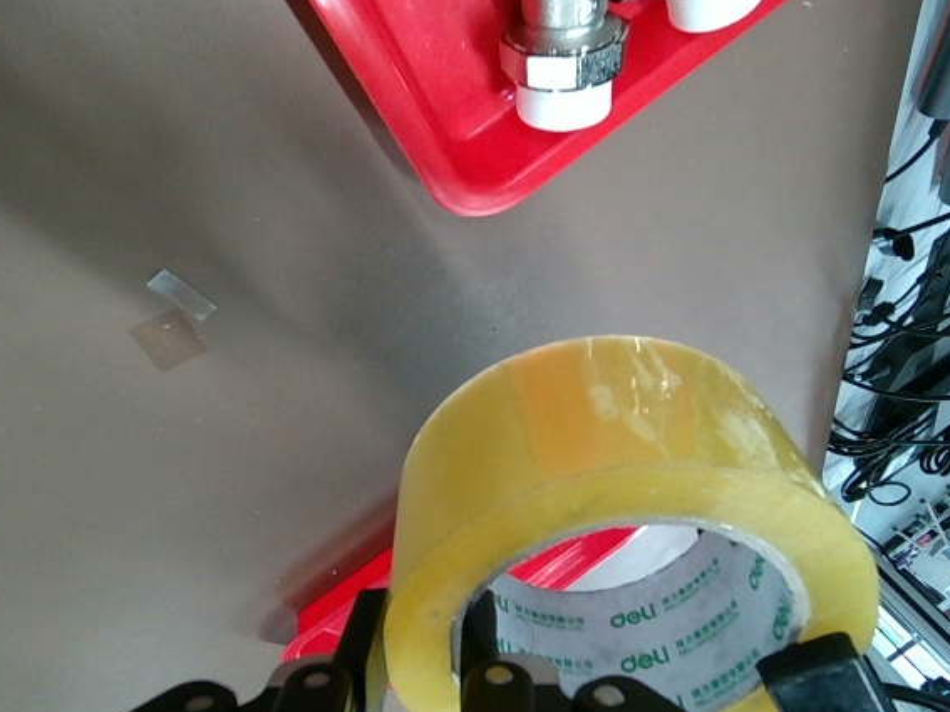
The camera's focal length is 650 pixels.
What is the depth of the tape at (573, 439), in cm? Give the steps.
Real size ≈ 9.4 cm
Edge pixels: (395, 536), (859, 542)
Size in the image = sqrt((859 - 395)^2 + (542 - 536)^2) = 464 px
Distance from the camera = focal length * real size / size in the image = 650 * 9.4 / 464 = 13.2 cm
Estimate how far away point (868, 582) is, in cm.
13.3
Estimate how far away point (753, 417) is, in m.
0.134
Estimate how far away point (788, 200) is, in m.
0.452
